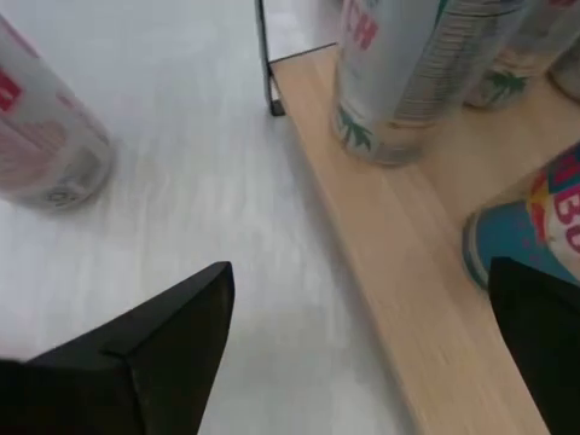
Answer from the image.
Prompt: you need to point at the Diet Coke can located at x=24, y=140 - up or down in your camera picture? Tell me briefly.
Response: Up, toward the Diet Coke can located at x=24, y=140.

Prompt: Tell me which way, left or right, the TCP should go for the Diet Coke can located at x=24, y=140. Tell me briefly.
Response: Left for the Diet Coke can located at x=24, y=140.

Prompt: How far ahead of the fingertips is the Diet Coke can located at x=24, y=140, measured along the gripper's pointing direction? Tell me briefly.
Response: Approx. 6.7 centimetres.

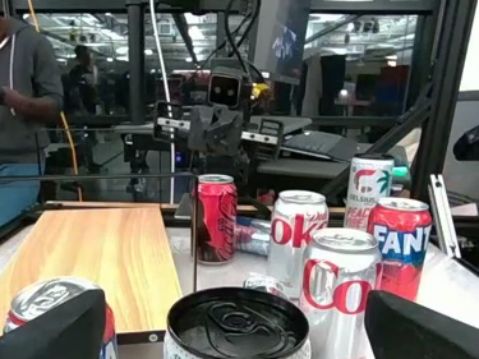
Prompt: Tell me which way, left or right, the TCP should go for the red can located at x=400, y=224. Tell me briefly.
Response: Right for the red can located at x=400, y=224.

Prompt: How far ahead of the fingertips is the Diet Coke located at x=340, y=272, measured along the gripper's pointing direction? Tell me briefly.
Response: Approx. 19.6 centimetres.

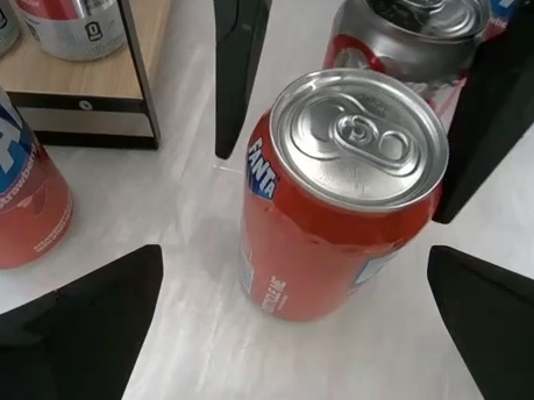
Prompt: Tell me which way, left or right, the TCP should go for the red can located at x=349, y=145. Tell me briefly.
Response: Right for the red can located at x=349, y=145.

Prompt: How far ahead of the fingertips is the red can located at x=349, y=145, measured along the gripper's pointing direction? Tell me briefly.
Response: Approx. 1.2 centimetres.

